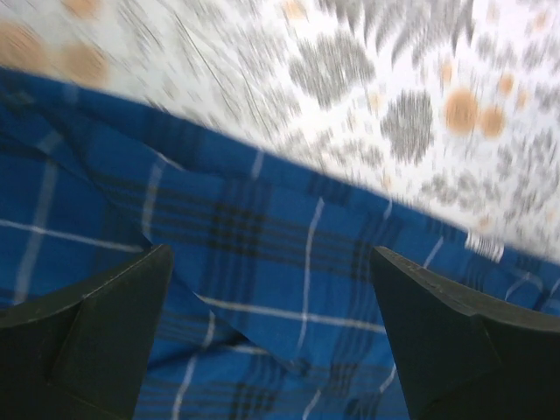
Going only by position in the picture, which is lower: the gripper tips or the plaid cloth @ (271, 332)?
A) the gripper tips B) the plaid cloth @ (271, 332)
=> B
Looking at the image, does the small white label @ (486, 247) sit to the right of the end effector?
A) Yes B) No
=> A
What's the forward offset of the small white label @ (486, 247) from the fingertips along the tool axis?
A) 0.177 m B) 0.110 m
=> B
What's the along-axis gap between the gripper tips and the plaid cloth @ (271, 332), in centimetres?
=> 1.6 cm.
